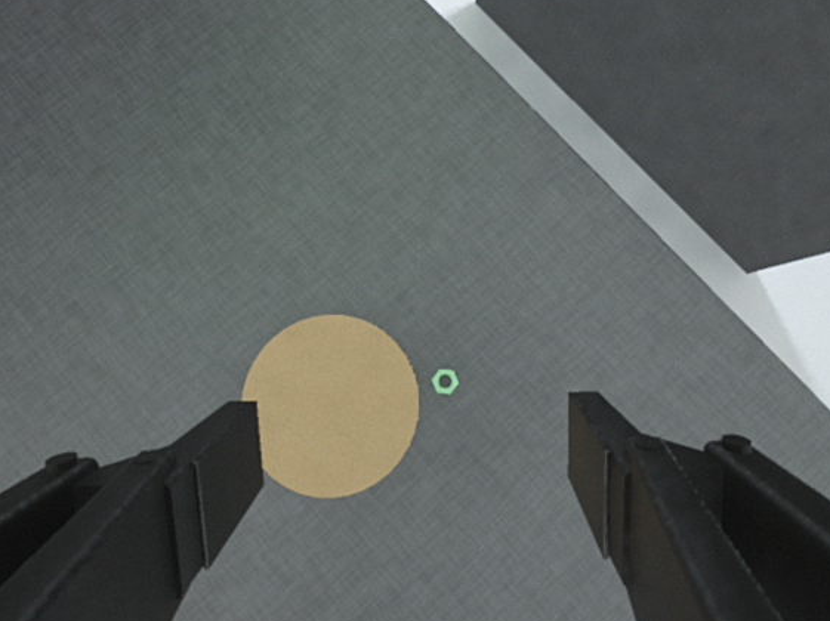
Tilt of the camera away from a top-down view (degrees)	7
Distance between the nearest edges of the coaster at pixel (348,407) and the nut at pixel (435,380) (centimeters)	0.9
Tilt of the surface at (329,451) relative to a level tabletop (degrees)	0
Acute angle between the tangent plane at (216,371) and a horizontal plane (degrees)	0
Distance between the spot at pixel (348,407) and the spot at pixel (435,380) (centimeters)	5.2
